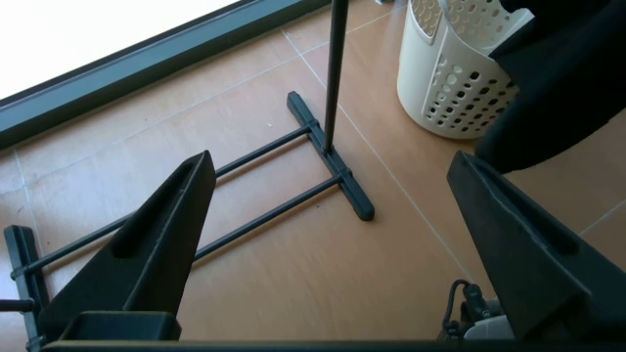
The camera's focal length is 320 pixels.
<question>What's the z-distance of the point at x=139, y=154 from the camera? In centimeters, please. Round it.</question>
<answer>83 centimetres</answer>
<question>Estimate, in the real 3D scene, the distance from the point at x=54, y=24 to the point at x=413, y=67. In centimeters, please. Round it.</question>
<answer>90 centimetres</answer>
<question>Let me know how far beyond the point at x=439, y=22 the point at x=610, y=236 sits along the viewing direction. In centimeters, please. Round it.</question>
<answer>21 centimetres</answer>
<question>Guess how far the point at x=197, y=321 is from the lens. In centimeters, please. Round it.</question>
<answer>67 centimetres</answer>
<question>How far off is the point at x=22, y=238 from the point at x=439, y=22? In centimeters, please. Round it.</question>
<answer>100 centimetres</answer>
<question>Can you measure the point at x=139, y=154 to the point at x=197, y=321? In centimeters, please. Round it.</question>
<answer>45 centimetres</answer>
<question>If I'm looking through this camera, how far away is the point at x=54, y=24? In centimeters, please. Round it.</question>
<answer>81 centimetres</answer>
